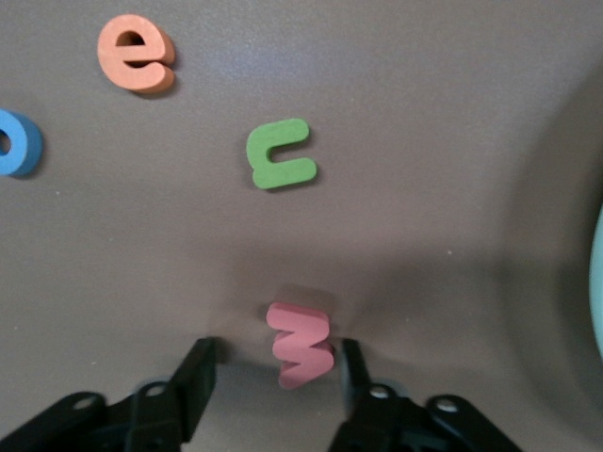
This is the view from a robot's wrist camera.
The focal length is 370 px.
**Question:** From where this photo was taken, how far away is the surface at (448, 112) in mm? Roughly is fine. Format: JSON
**Answer:** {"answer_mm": 135}

**Question:** Compute the norm of the vector from the surface at (336, 166) to the surface at (580, 388). (Unit: mm) Roughly is fine. Format: JSON
**Answer:** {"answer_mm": 136}

**Question:** Given the surface at (262, 416) and the surface at (216, 54), return the one farther from the camera. Format: JSON
**Answer:** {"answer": "surface at (262, 416)"}

